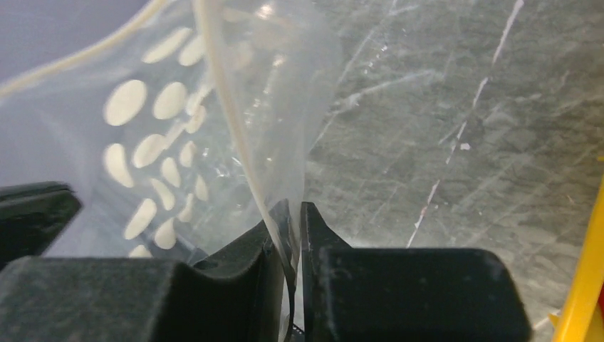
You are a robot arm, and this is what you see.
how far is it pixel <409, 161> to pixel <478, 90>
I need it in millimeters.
approximately 87 mm

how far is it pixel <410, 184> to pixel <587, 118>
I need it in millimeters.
approximately 143 mm

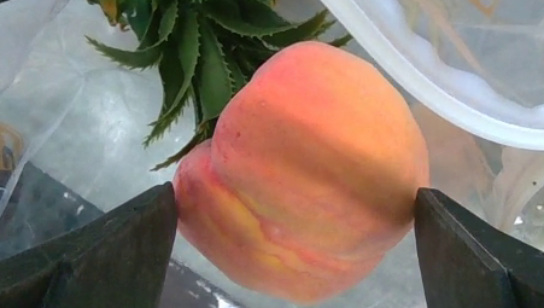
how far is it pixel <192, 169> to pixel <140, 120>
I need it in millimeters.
approximately 191 mm

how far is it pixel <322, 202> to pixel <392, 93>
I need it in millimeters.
approximately 36 mm

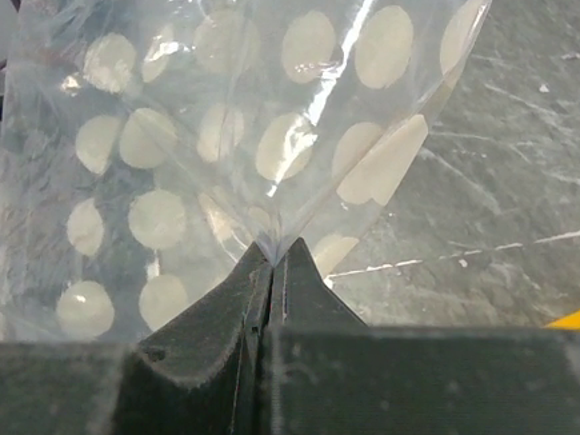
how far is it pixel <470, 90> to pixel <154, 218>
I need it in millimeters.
approximately 521 mm

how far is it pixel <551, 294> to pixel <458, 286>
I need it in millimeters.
approximately 83 mm

